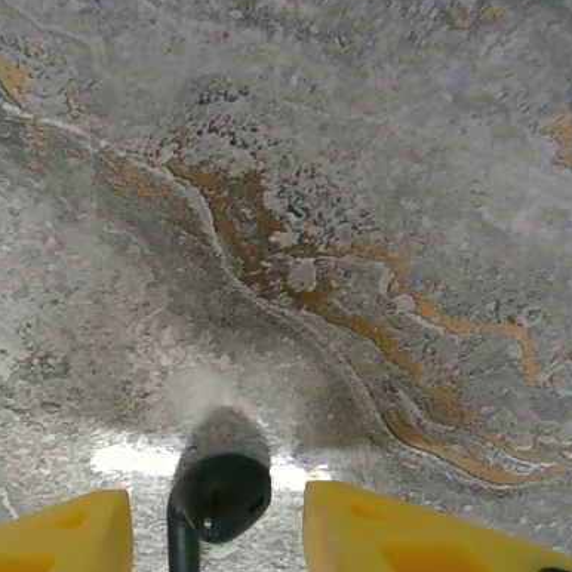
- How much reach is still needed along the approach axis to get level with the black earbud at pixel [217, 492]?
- about 6 millimeters
